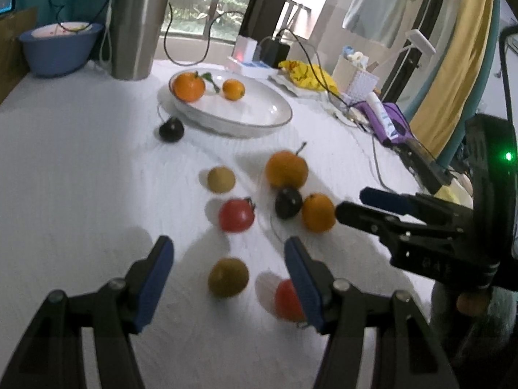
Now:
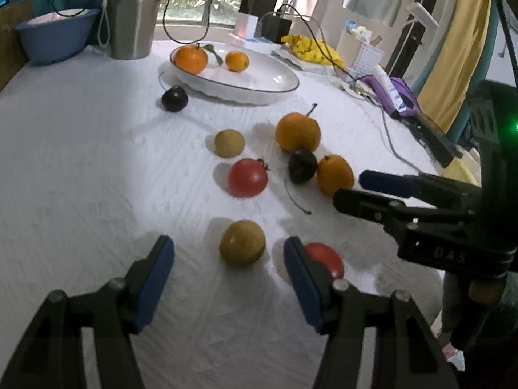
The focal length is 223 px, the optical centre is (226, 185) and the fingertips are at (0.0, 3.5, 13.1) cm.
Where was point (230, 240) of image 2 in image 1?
[218, 273]
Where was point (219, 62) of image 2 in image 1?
[216, 90]
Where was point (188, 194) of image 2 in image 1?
[181, 227]
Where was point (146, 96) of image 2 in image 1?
[144, 124]
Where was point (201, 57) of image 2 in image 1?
[199, 86]
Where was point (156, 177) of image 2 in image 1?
[153, 210]
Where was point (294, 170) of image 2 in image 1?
[280, 207]
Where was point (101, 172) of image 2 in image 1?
[101, 201]
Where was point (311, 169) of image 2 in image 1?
[296, 206]
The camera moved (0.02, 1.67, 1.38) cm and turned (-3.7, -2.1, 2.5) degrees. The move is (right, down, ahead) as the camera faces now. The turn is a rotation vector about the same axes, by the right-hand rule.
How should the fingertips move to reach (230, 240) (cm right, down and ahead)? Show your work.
In image 1: (218, 273)
Lens distortion: too large to triangulate
Depth: about 11.7 cm
Right of the camera = (x - centre x) * depth / focal length = (230 - 226) * 11.7 / 223 = 0.2 cm
Down from the camera = (y - centre y) * depth / focal length = (240 - 185) * 11.7 / 223 = 2.9 cm
From the fingertips = (right, down, depth) - fingertips = (0.2, 2.9, 11.7) - (0.0, 3.5, 13.1) = (0.2, -0.6, -1.4) cm
If I closed now, would that point be between the fingertips? yes
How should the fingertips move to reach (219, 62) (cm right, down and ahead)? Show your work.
In image 1: (216, 90)
Lens distortion: too large to triangulate
Depth: about 28.6 cm
Right of the camera: about -1.1 cm
Down from the camera: about -17.7 cm
From the fingertips = (right, down, depth) - fingertips = (-1.1, -17.7, 28.6) - (0.0, 3.5, 13.1) = (-1.1, -21.2, 15.5) cm
If I closed now, would that point be between the fingertips? no
